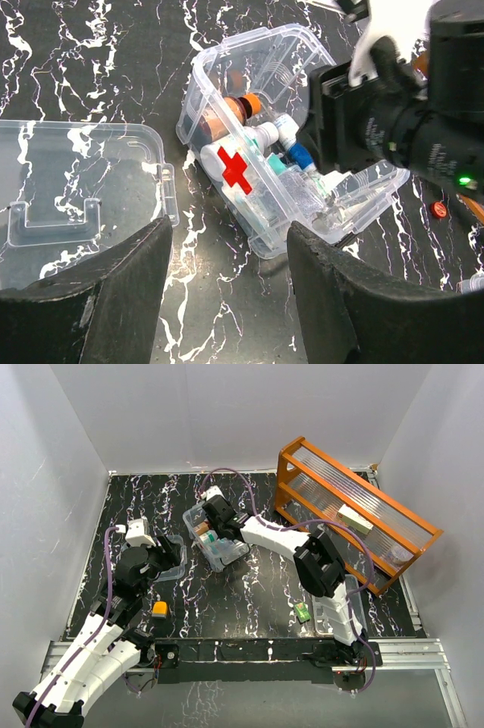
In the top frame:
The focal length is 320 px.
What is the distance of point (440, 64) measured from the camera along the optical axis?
0.553 feet

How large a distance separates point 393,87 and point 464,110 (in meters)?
0.073

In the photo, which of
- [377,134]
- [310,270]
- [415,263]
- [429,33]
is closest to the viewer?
[310,270]

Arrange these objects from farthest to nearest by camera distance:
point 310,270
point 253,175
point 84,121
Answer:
point 84,121 > point 253,175 > point 310,270

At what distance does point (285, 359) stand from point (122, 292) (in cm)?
31.3

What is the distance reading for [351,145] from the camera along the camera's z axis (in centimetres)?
27.1

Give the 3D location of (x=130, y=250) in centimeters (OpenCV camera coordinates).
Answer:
(-3.7, 2.2, 10.2)

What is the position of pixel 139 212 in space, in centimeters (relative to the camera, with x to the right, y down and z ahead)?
(-11.2, 3.3, 34.2)

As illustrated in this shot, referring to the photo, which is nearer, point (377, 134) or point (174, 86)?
point (377, 134)

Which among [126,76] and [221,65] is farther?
[126,76]

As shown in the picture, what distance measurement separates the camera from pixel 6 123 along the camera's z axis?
32.4cm

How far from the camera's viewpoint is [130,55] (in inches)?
16.19

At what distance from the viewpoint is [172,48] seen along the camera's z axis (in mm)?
441

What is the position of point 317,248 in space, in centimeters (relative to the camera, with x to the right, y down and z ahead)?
(2.5, 2.2, 10.5)

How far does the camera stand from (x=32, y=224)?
298 millimetres

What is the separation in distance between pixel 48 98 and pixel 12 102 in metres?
0.036

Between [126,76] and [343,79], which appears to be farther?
[126,76]

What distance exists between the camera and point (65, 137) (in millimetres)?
342

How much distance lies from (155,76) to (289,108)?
0.189 meters

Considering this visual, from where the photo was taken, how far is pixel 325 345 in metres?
0.088

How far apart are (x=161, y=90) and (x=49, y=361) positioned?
39.0cm

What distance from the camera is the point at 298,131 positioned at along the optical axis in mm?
344

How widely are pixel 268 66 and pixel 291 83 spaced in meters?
0.036
